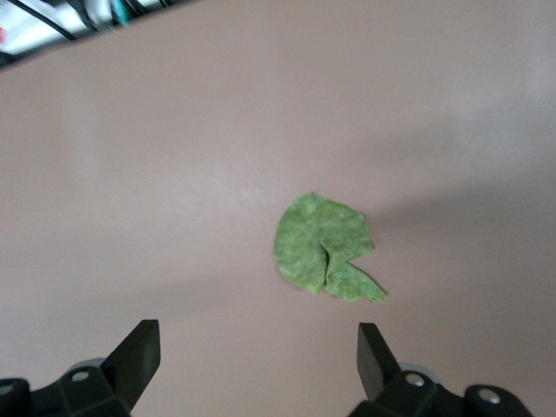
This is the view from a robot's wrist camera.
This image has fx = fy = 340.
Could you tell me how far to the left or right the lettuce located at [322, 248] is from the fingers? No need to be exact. That's 6 cm to the right.
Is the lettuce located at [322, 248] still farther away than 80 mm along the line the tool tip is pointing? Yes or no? yes
